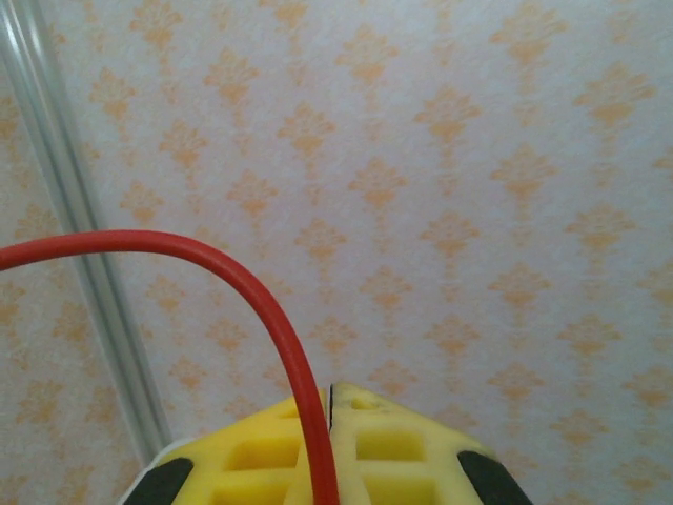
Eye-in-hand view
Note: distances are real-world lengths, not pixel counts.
The distance separating the spot at pixel (318, 74) and the spot at pixel (216, 361) is roughly 15.2 inches.
From the viewpoint of this photo, the spot at pixel (586, 317) is 17.3 inches away.
The z-distance from the camera to the spot at pixel (380, 28) is 15.1 inches.
Comparing the spot at pixel (318, 74) and the spot at pixel (216, 361), the smaller distance from the camera belongs to the spot at pixel (318, 74).
The spot at pixel (195, 318) sits 21.4 inches from the camera.
